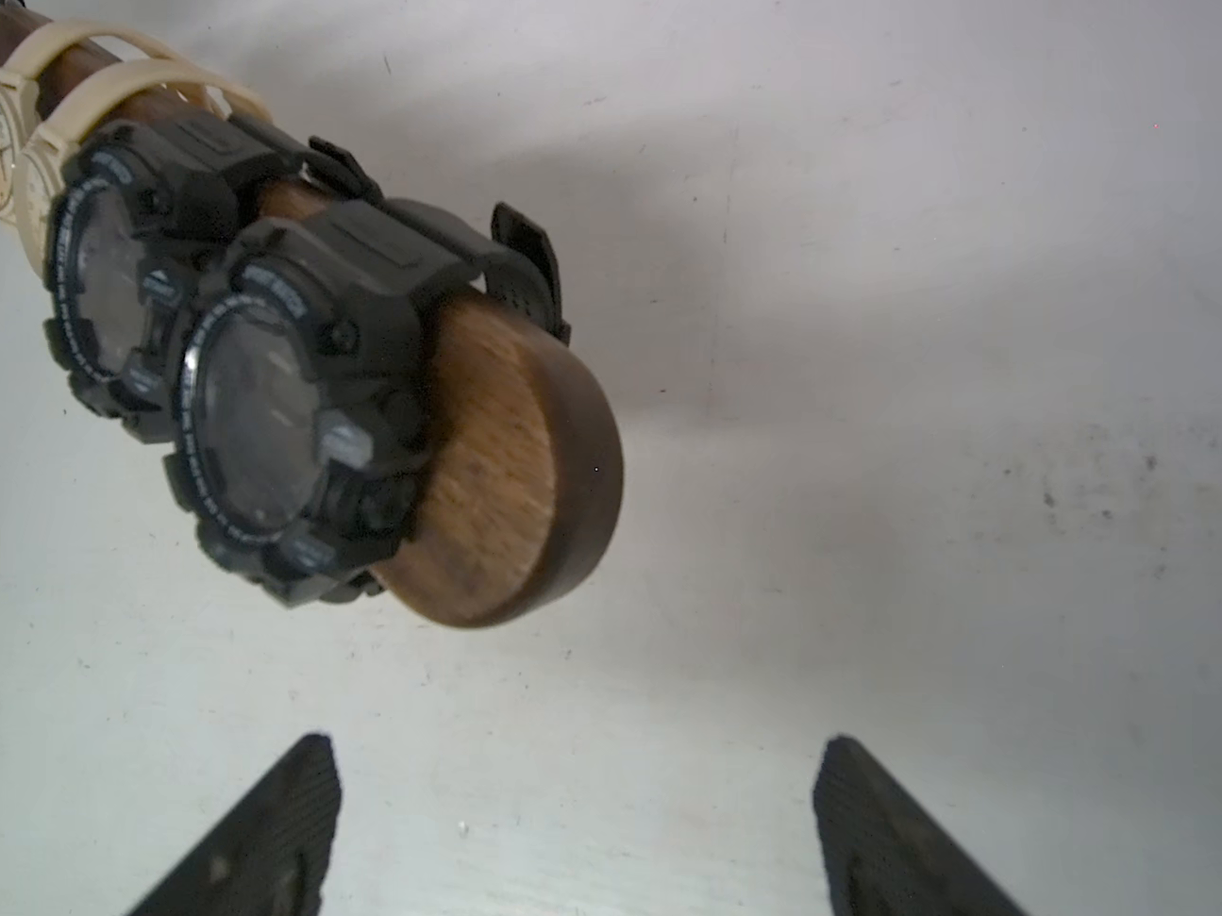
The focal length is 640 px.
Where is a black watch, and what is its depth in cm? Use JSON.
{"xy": [298, 459], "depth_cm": 10.1}
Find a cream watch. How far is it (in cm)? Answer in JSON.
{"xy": [53, 141], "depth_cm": 15.4}
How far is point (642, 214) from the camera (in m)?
0.193
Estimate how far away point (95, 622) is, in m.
0.247
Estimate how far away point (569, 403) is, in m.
0.099
